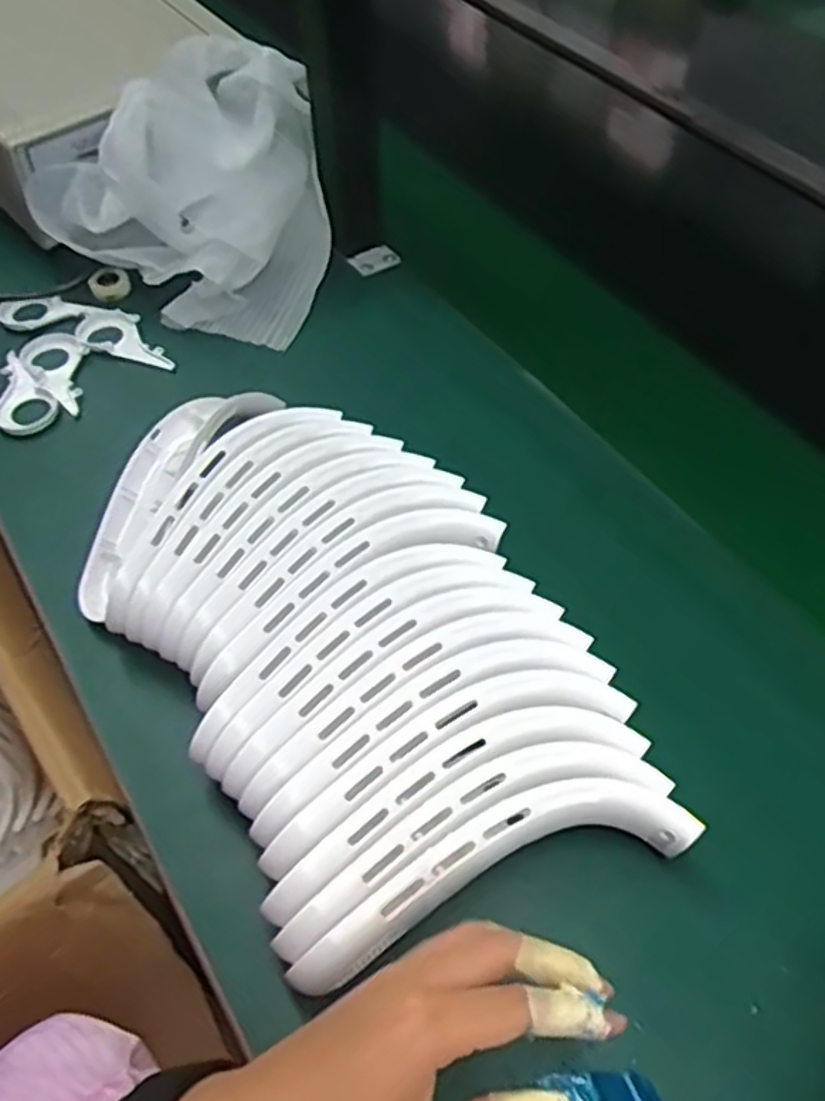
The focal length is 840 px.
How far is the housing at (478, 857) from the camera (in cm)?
39.9
